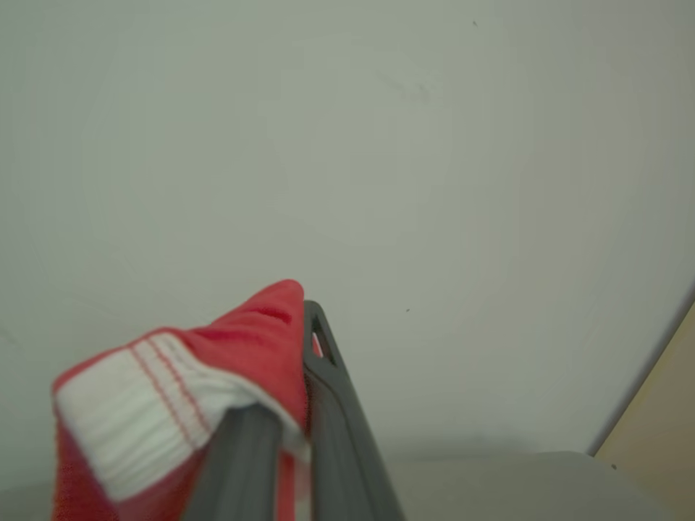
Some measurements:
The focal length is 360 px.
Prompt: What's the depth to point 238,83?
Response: Estimated at 14.4 inches.

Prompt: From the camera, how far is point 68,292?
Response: Looks like 14.0 inches.

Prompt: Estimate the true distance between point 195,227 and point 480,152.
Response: Roughly 14.3 inches.

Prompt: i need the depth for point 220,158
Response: Approximately 15.0 inches.

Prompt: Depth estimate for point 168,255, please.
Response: 15.2 inches.

